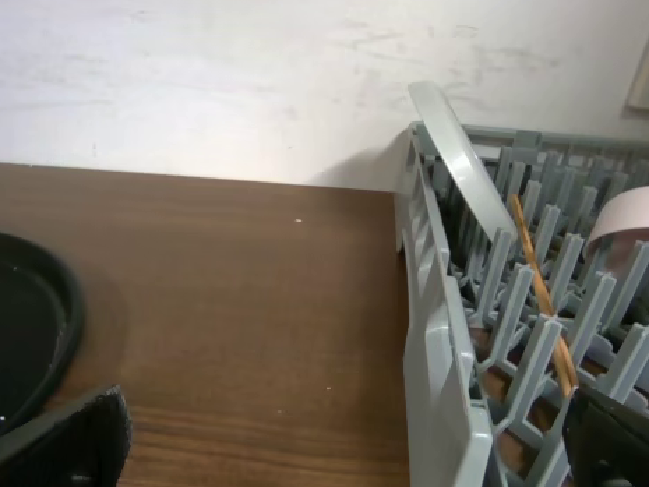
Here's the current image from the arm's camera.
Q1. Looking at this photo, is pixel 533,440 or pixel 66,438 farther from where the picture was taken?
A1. Pixel 533,440

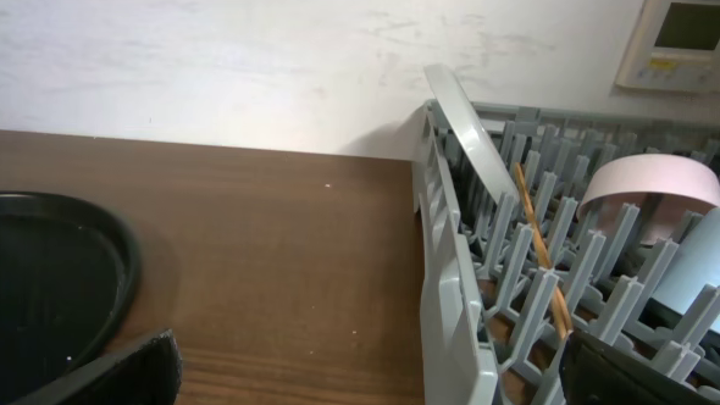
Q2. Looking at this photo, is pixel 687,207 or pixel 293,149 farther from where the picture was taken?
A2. Pixel 293,149

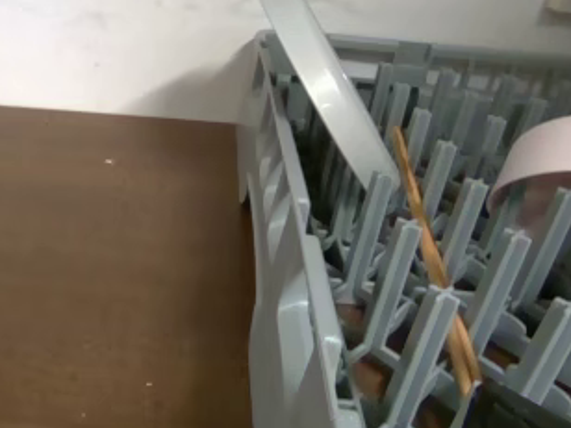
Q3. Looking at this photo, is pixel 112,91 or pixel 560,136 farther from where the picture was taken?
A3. Pixel 112,91

